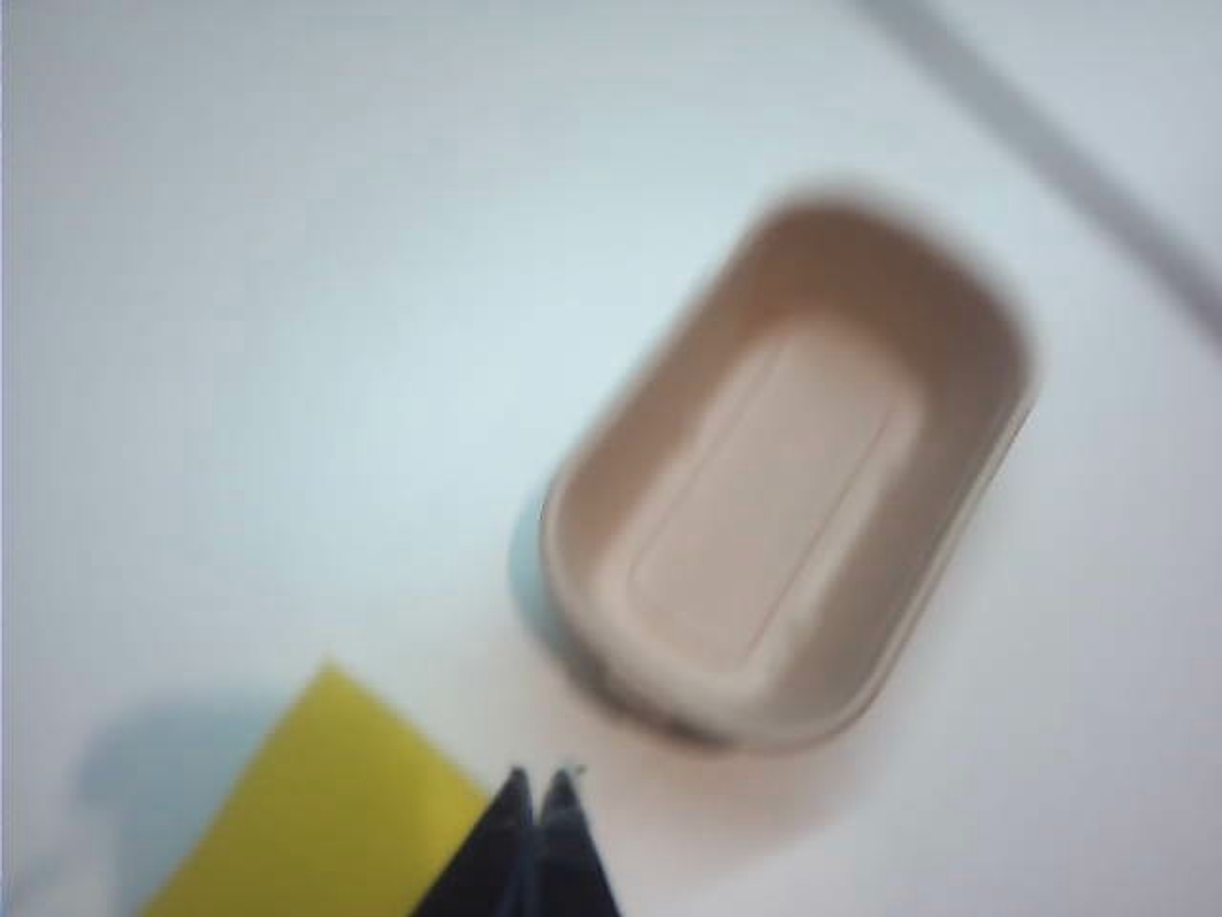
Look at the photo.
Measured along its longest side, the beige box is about 19.8 centimetres.
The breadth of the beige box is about 11.8 centimetres.
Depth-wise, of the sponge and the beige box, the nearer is the sponge.
